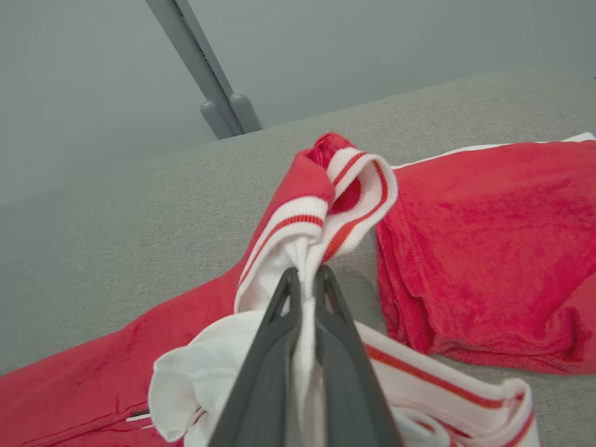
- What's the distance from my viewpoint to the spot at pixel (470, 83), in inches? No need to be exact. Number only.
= 14
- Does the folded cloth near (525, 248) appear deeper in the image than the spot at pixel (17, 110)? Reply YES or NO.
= NO
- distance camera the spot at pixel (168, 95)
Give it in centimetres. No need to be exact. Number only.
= 69
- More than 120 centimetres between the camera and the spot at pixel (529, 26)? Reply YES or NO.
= NO
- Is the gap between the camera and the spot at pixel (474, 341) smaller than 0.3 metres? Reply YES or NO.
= YES
